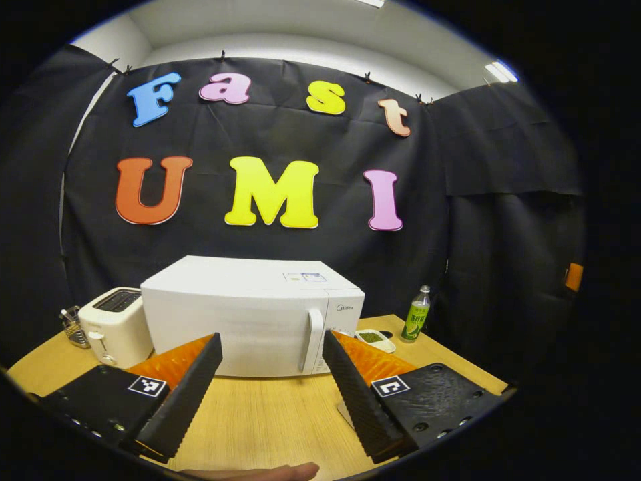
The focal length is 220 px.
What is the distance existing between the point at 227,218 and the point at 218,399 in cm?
63.0

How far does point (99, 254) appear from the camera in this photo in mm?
467

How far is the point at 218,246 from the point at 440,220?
1025 millimetres

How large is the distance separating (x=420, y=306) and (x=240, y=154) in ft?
2.742

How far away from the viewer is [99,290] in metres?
0.470

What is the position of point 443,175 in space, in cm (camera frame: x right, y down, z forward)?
(70.0, -39.5, 99.0)

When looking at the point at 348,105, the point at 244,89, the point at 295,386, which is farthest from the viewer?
the point at 348,105

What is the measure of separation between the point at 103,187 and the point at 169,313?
69.0cm

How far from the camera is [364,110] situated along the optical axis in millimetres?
852

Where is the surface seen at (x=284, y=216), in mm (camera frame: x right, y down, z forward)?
(-129, -97, 756)

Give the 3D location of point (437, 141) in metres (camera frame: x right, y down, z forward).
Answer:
(0.706, -0.623, 0.974)

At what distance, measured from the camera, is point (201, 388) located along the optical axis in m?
0.077

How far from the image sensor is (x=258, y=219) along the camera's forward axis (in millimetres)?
729

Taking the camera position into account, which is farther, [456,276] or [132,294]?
[456,276]

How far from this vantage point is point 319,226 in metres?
0.792

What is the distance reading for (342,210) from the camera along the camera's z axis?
2.669 ft

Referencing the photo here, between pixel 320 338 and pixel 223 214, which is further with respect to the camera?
pixel 223 214

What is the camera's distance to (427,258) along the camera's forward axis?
37.15 inches

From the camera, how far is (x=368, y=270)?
84.5 centimetres

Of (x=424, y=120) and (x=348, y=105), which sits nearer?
(x=348, y=105)

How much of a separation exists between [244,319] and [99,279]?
28.92 inches

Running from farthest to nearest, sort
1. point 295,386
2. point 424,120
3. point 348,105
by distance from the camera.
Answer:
point 424,120 → point 348,105 → point 295,386

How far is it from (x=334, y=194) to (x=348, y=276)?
0.359 meters
